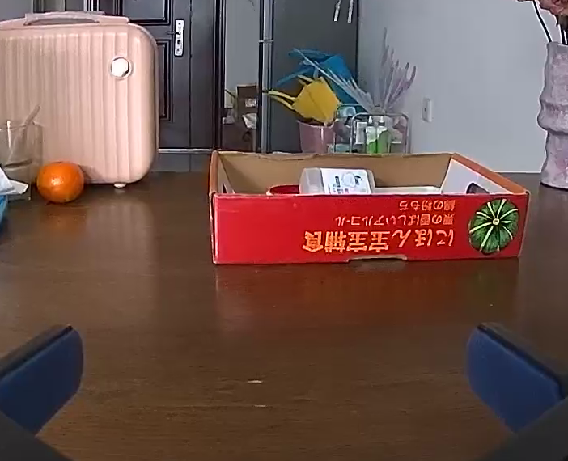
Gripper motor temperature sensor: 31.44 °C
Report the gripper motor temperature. The gripper motor temperature is 31.44 °C.
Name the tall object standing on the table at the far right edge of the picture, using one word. Vase
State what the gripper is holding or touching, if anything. Nothing
Could you estimate how far pixel (x=52, y=238) is from the camera, in cm? Reply in plain English. It's 64.3 centimeters away.
In terms of depth, which comes first from the camera: pixel (x=171, y=400) or the red box at (x=368, y=221)? Reply in plain English. Pixel (x=171, y=400) is nearer the lens.
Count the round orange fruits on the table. Just one
camera to pixel (x=149, y=240) distance pls
Measure in cm. Reply in plain English. It's 65.2 centimeters away.
